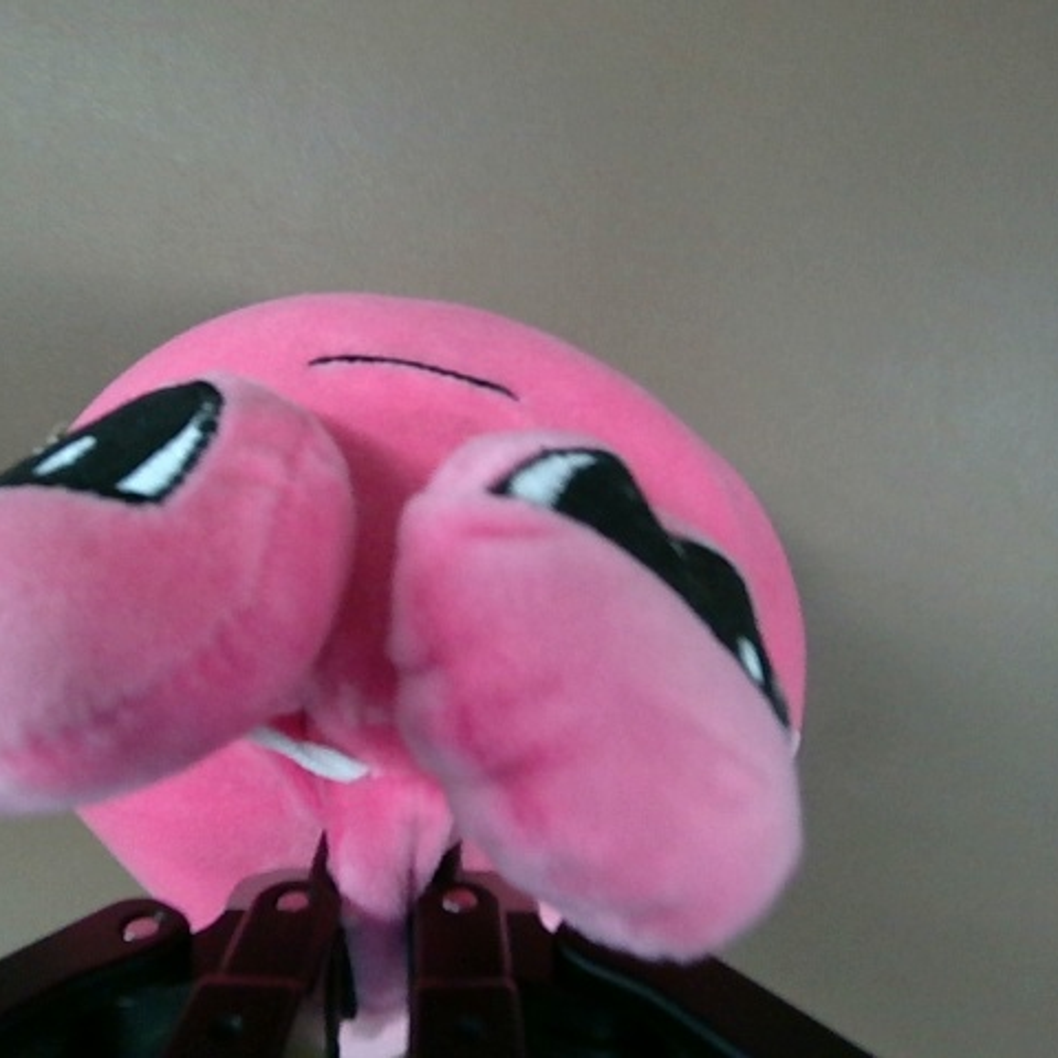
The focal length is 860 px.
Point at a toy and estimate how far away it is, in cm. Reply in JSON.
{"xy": [373, 574], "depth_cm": 11.4}
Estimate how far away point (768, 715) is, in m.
0.094
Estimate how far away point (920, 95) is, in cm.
23.3
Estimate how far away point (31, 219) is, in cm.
24.3
